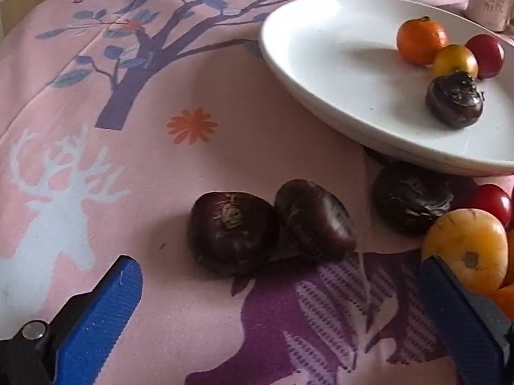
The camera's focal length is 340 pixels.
Q: Trimming one side off the image so that the yellow fruit near column 469, row 239 stays in, which side goes, the left or right? Return JSON.
A: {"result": "left"}
Q: Knock the dark brown fruit near column 410, row 197 into the dark purple fruit near column 232, row 229: which way does the dark purple fruit near column 232, row 229 go on camera, right or left? Return JSON.
A: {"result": "left"}
Q: Would denying that the dark purple fruit near column 232, row 229 is to the right of the yellow fruit near column 469, row 239 be a mistake? Return JSON.
A: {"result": "no"}
